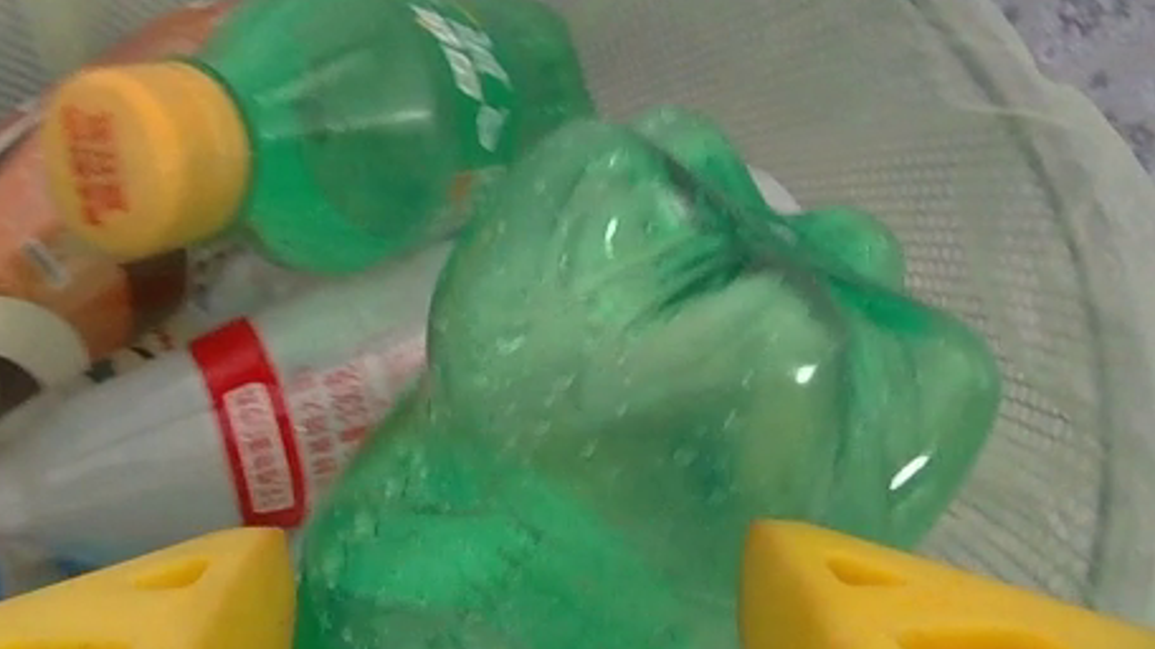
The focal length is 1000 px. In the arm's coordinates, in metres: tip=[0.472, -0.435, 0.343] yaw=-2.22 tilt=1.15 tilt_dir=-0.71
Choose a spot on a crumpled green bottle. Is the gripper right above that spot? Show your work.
Crumpled green bottle: at (690, 384)
Where the gripper would land: (488, 645)
Offset right in the picture ≈ 0.019 m
Offset up in the picture ≈ 0.020 m
Picture right, in the arm's axes = (cos(yaw), sin(yaw)) = (cos(-2.22), sin(-2.22)) = (-0.605, -0.797)
Picture up, in the arm's axes = (-sin(yaw), cos(yaw)) = (0.797, -0.605)
Move = offset right * picture right + offset up * picture up = 0.019 * (-0.605, -0.797) + 0.020 * (0.797, -0.605) = (0.004, -0.027) m
New position = tip + move = (0.472, -0.435) + (0.004, -0.027) = (0.476, -0.462) m
Distance to move = sqrt(0.004^2 + (-0.027)^2) = 0.027 m
Lined up (within 0.02 m)? 0.027 >= 0.02, so no
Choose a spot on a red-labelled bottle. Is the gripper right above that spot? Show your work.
Red-labelled bottle: at (181, 447)
Where the gripper would land: (488, 645)
Offset right in the picture ≈ -0.052 m
Offset up in the picture ≈ 0.056 m
Picture right, in the arm's axes = (cos(yaw), sin(yaw)) = (cos(-2.22), sin(-2.22)) = (-0.605, -0.797)
Picture up, in the arm's axes = (-sin(yaw), cos(yaw)) = (0.797, -0.605)
Move = offset right * picture right + offset up * picture up = -0.052 * (-0.605, -0.797) + 0.056 * (0.797, -0.605) = (0.076, 0.008) m
New position = tip + move = (0.472, -0.435) + (0.076, 0.008) = (0.548, -0.427) m
Distance to move = sqrt(0.076^2 + 0.008^2) = 0.076 m
Lined up (within 0.02 m)? 0.076 >= 0.02, so no
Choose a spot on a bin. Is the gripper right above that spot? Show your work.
Bin: at (1095, 259)
Where the gripper would land: (488, 645)
Offset right in the picture ≈ 0.107 m
Offset up in the picture ≈ 0.071 m
Picture right, in the arm's axes = (cos(yaw), sin(yaw)) = (cos(-2.22), sin(-2.22)) = (-0.605, -0.797)
Picture up, in the arm's axes = (-sin(yaw), cos(yaw)) = (0.797, -0.605)
Move = offset right * picture right + offset up * picture up = 0.107 * (-0.605, -0.797) + 0.071 * (0.797, -0.605) = (-0.008, -0.128) m
New position = tip + move = (0.472, -0.435) + (-0.008, -0.128) = (0.464, -0.563) m
Distance to move = sqrt((-0.008)^2 + (-0.128)^2) = 0.128 m
Lined up (within 0.02 m)? 0.128 >= 0.02, so no
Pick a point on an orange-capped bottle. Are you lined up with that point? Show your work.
Orange-capped bottle: at (345, 117)
Where the gripper would land: (488, 645)
Offset right in the picture ≈ -0.025 m
Offset up in the picture ≈ 0.098 m
Picture right, in the arm's axes = (cos(yaw), sin(yaw)) = (cos(-2.22), sin(-2.22)) = (-0.605, -0.797)
Picture up, in the arm's axes = (-sin(yaw), cos(yaw)) = (0.797, -0.605)
Move = offset right * picture right + offset up * picture up = -0.025 * (-0.605, -0.797) + 0.098 * (0.797, -0.605) = (0.093, -0.039) m
New position = tip + move = (0.472, -0.435) + (0.093, -0.039) = (0.565, -0.474) m
Distance to move = sqrt(0.093^2 + (-0.039)^2) = 0.101 m
Lined up (within 0.02 m)? 0.101 >= 0.02, so no
